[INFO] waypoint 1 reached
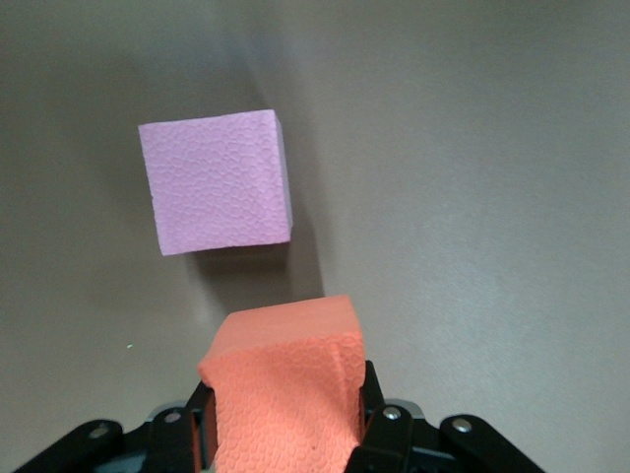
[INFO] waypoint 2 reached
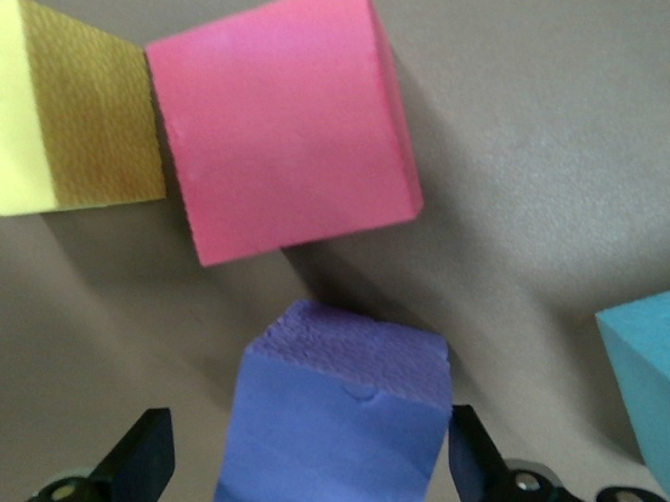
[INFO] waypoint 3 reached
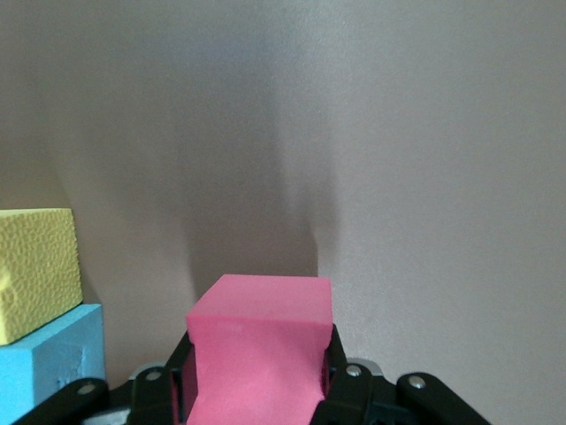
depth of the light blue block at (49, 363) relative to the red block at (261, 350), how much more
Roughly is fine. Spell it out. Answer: three centimetres
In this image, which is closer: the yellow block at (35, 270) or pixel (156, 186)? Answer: the yellow block at (35, 270)
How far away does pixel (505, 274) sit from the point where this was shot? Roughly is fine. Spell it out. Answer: twenty-one centimetres
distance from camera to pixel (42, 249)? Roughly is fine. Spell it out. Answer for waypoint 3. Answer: eighteen centimetres
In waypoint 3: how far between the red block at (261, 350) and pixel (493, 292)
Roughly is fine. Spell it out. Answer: sixteen centimetres
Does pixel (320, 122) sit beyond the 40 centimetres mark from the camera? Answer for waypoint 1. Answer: no
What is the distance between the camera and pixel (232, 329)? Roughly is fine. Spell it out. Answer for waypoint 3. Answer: fourteen centimetres
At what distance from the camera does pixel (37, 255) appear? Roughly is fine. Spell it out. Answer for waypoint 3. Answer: eighteen centimetres
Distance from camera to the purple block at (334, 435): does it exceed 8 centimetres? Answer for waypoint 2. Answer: yes
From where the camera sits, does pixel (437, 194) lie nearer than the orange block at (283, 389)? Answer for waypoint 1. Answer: no
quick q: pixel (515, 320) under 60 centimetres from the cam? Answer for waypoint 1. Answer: yes
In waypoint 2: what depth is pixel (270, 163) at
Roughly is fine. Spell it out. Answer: twelve centimetres
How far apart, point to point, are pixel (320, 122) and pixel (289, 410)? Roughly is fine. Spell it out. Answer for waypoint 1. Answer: sixteen centimetres
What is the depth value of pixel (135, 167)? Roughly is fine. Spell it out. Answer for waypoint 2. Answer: seventeen centimetres
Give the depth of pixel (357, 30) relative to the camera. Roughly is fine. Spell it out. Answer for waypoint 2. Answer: eleven centimetres
